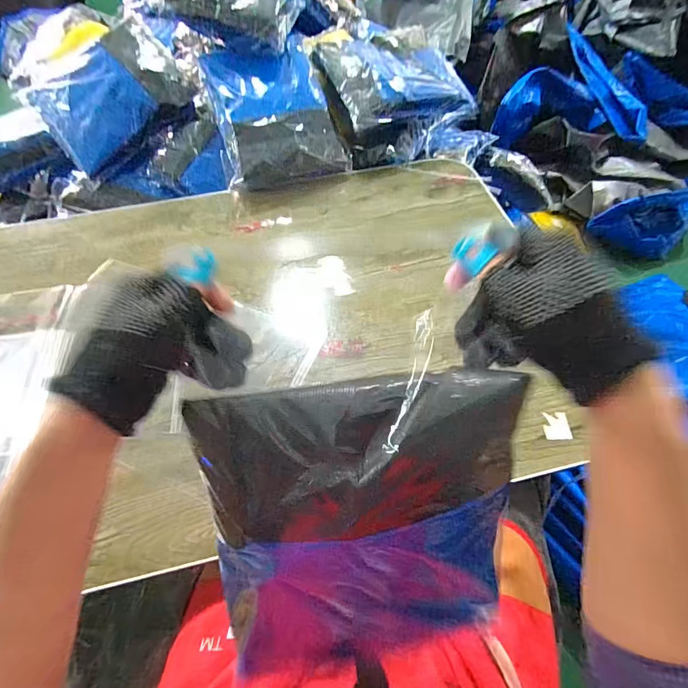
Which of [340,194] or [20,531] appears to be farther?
[340,194]

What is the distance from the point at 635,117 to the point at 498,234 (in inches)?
56.64

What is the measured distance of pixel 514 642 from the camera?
0.395 metres

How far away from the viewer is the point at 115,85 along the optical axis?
0.754 m

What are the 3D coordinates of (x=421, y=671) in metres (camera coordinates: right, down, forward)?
(0.076, 0.321, 0.394)

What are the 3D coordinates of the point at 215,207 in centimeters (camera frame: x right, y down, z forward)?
(-22.0, -23.4, 68.8)

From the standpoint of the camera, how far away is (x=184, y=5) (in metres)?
0.676

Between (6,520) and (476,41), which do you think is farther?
(476,41)

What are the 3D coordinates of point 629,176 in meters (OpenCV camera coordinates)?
(0.882, -0.518, 1.243)

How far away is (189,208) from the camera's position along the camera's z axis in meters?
0.688

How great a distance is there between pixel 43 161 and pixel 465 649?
1152 millimetres

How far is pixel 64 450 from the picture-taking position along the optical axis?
0.220m

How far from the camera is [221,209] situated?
69.0 cm

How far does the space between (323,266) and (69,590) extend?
489mm

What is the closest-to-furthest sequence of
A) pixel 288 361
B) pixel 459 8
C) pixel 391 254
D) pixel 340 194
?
pixel 288 361 → pixel 391 254 → pixel 340 194 → pixel 459 8

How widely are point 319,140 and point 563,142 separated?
0.952 meters

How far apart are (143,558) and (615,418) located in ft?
1.468

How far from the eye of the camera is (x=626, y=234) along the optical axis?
1.163 m

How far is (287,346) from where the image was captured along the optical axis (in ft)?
1.789

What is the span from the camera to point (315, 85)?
2.384 feet

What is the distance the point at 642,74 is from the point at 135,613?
2.087 metres

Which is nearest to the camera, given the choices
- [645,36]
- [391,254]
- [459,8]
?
[391,254]

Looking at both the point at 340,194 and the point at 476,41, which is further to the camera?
the point at 476,41
